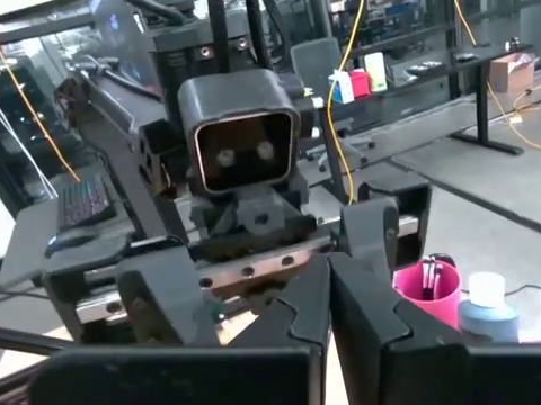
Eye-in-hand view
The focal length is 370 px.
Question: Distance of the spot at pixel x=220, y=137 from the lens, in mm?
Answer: 162 mm

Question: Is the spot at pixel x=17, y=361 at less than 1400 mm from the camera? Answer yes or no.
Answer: yes

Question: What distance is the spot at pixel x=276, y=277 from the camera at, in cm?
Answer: 18.7 cm

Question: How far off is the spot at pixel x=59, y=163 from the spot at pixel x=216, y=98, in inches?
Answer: 140.0 in

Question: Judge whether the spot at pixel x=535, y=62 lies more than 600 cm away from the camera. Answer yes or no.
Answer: no

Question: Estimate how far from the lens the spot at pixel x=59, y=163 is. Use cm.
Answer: 323.7 cm

